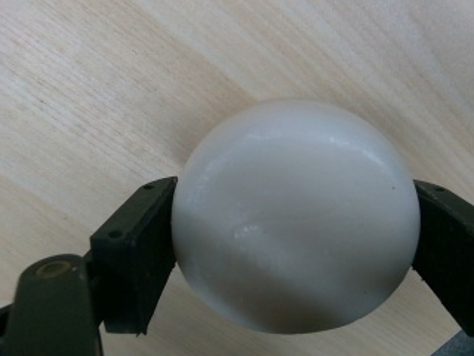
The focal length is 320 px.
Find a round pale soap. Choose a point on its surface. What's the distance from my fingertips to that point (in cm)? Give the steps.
Where the fingertips would meet: pixel (285, 196), depth: about 11.2 cm
Round pale soap: pixel (296, 212), depth: about 7.5 cm
Ahead = object depth - fingertip depth = 7.5 - 11.2 = -3.7 cm
Right of the fingertips: about 0.0 cm
Down from the fingertips: about 0.2 cm
Straight-line distance = sqrt(ahead^2 + right^2 + down^2) = sqrt((-3.7)^2 + 0.0^2 + 0.2^2) = 3.7 cm
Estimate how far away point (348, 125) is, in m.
0.07
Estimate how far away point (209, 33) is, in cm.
11.1
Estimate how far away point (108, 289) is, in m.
0.07
